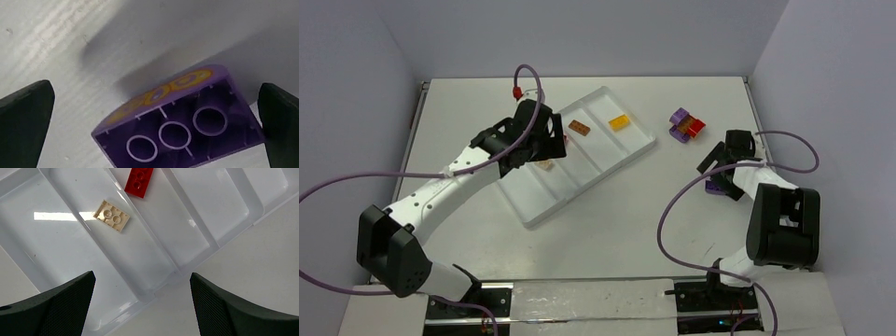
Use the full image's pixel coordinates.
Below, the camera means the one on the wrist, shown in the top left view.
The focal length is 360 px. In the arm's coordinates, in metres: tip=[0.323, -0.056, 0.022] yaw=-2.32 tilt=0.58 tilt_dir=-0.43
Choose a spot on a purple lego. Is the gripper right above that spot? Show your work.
Purple lego: at (180, 130)
Going straight down, the gripper lands at: (154, 90)
Gap right in the image ≈ 0.014 m
Gap up in the image ≈ -0.009 m
Image right, in the arm's axes = (cos(yaw), sin(yaw)) = (cos(-2.32), sin(-2.32)) = (-0.681, -0.732)
Image up, in the arm's axes = (-sin(yaw), cos(yaw)) = (0.732, -0.681)
Move = gap right × image right + gap up × image up = 0.014 × (-0.681, -0.732) + (-0.009) × (0.732, -0.681) = (-0.016, -0.004) m
Goal = tip + move = (0.323, -0.056) + (-0.016, -0.004) = (0.307, -0.060) m
Distance to move = √((-0.016)² + (-0.004)²) = 0.016 m
Lined up (within 0.02 m)? 0.016 < 0.02, so yes
